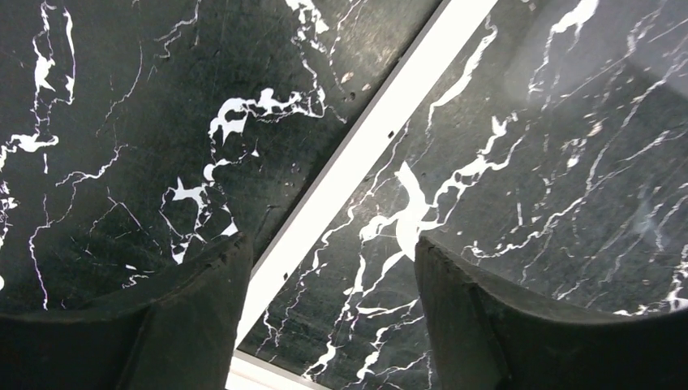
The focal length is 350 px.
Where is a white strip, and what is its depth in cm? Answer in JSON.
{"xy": [457, 18], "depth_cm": 17.7}
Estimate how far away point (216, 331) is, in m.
0.107
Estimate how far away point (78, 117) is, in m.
0.181
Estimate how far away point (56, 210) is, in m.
0.199
